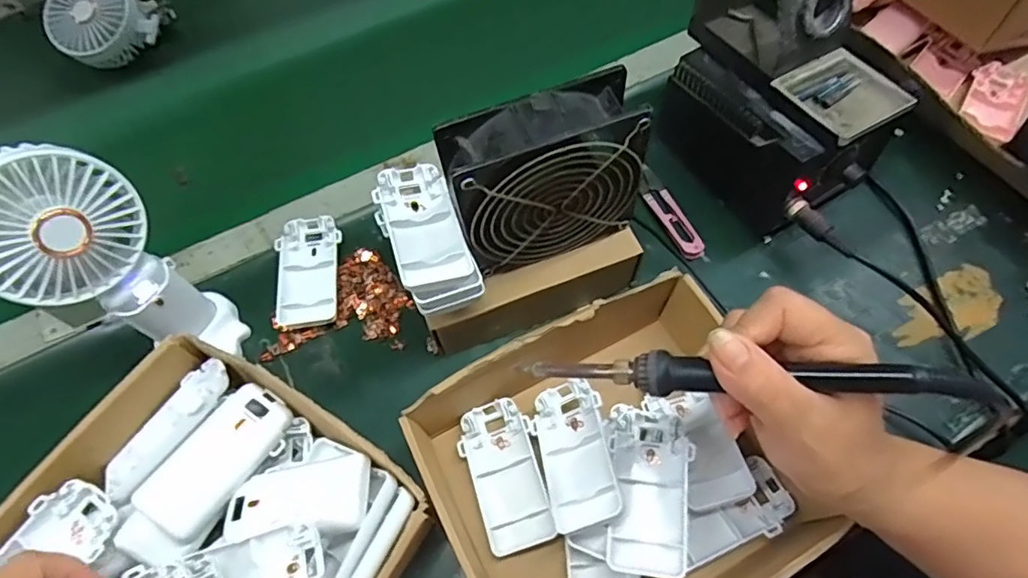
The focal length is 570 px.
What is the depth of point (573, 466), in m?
0.36
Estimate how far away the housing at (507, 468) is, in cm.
38.3
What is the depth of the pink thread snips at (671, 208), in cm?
48.6
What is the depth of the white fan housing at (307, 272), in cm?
46.4
